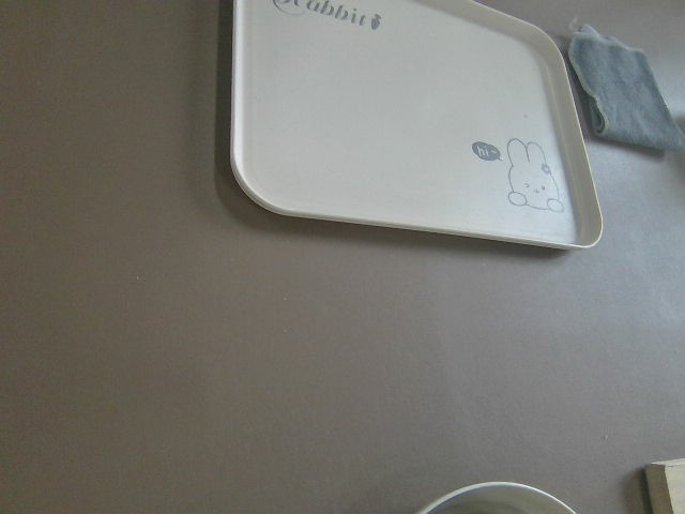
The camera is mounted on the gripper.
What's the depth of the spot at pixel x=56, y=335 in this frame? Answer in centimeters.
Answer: approximately 22.8 centimeters
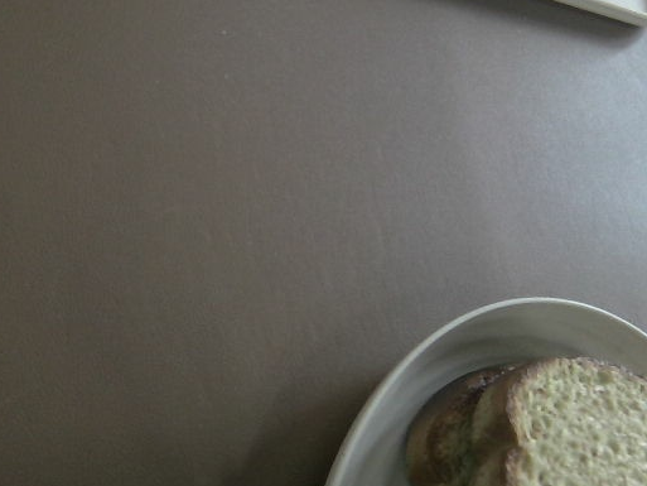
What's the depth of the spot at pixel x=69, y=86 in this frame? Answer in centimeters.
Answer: approximately 18.8 centimeters
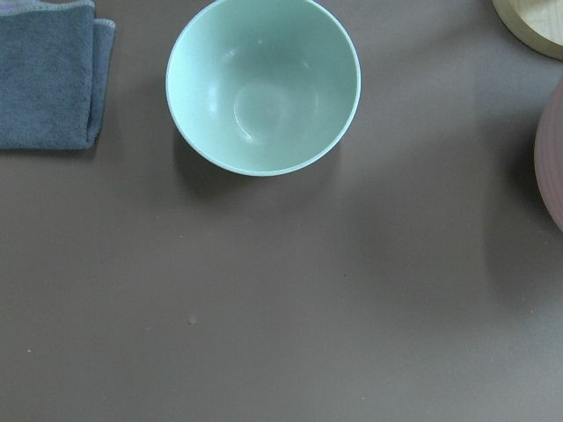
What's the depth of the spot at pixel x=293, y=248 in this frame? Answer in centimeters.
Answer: approximately 32.4 centimeters
